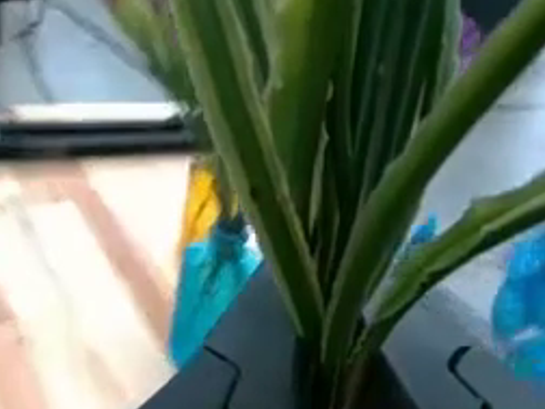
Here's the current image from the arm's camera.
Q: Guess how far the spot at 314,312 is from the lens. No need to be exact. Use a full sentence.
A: From the viewpoint of this photo, the spot at 314,312 is 0.09 meters away.
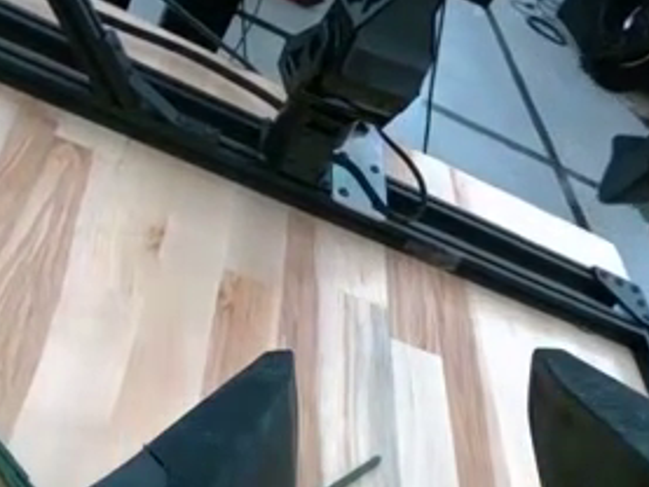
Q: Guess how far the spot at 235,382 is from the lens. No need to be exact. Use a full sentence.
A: From the viewpoint of this photo, the spot at 235,382 is 0.09 meters away.
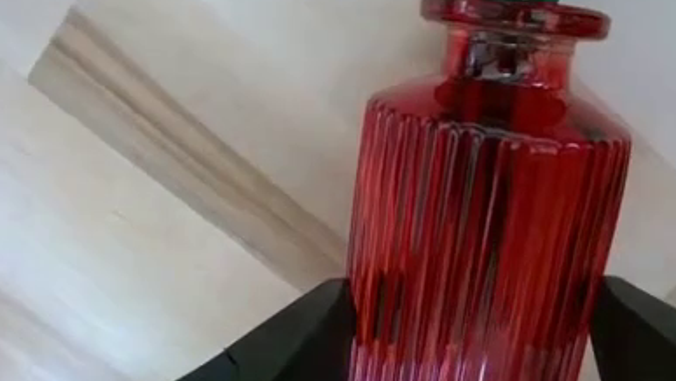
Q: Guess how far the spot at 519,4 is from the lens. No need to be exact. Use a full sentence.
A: From the viewpoint of this photo, the spot at 519,4 is 0.09 meters away.
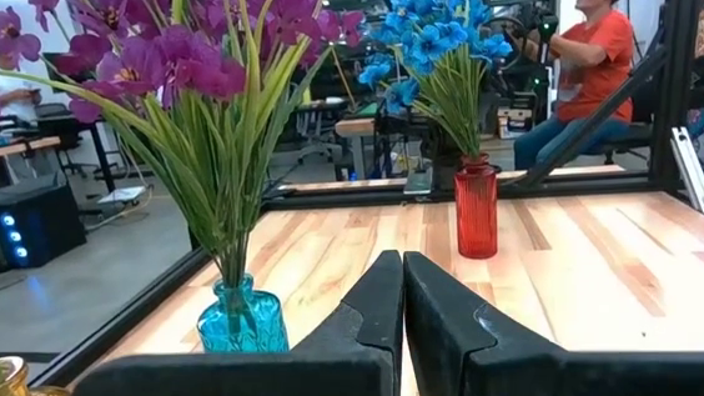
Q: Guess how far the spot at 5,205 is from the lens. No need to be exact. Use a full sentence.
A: From the viewpoint of this photo, the spot at 5,205 is 2.78 meters away.
